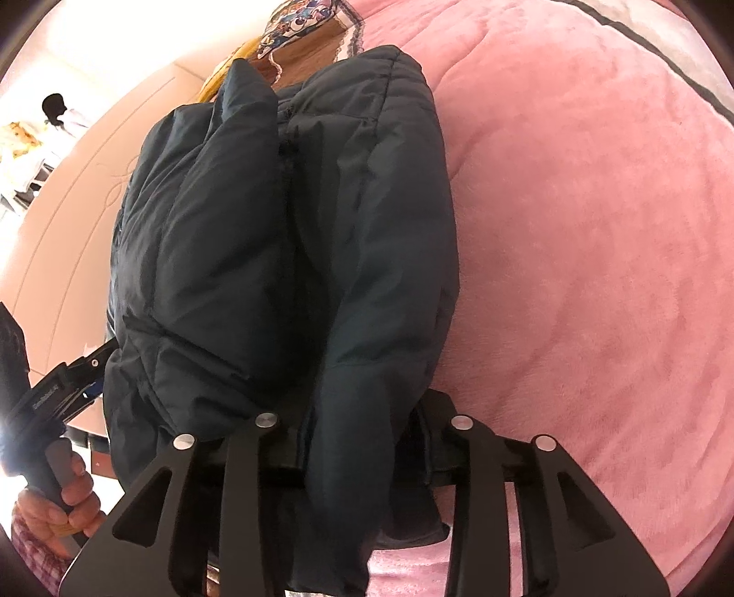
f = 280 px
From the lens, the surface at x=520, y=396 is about 11 centimetres away.
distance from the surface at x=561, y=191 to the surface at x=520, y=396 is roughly 11 centimetres
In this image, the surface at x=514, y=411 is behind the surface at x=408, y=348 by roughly 4 centimetres.
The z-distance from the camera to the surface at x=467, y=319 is 14 centimetres.
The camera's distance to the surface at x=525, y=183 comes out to 14 centimetres.
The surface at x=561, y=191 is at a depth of 12 centimetres.
